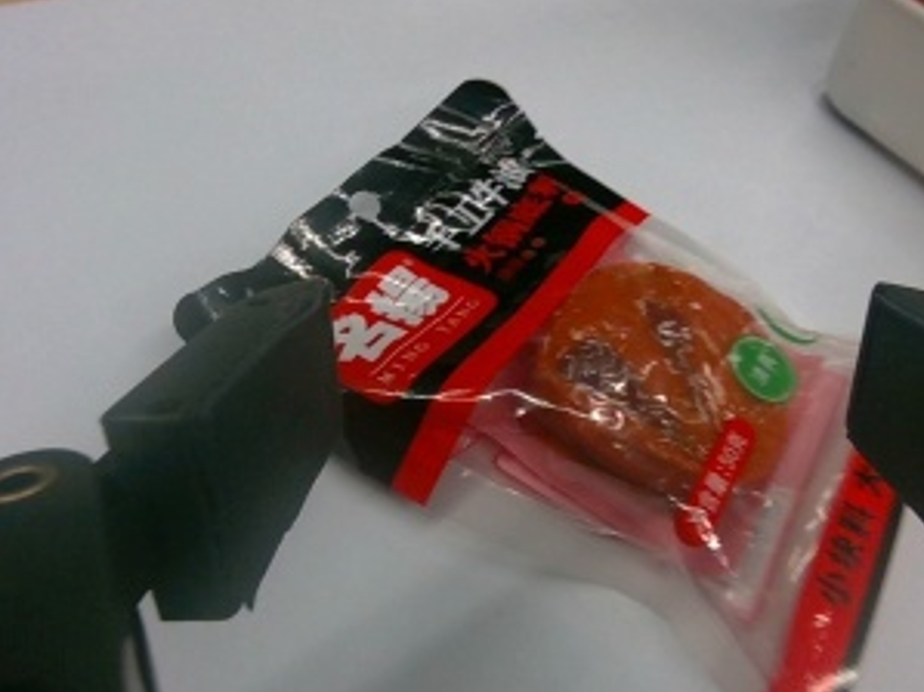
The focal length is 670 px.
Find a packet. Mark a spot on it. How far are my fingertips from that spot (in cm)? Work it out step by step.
Where the fingertips would meet: pixel (582, 323), depth ≈ 10.8 cm
Packet: pixel (582, 384), depth ≈ 14.3 cm
Ahead = object depth - fingertip depth = 14.3 - 10.8 = 3.5 cm
Right of the fingertips ≈ 0.2 cm
Down from the fingertips ≈ 1.1 cm
Distance = √(ahead² + right² + down²) = √(3.5² + 0.2² + 1.1²) = 3.7 cm
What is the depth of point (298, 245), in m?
0.160
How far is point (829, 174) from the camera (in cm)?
24.0
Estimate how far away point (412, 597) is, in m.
0.131
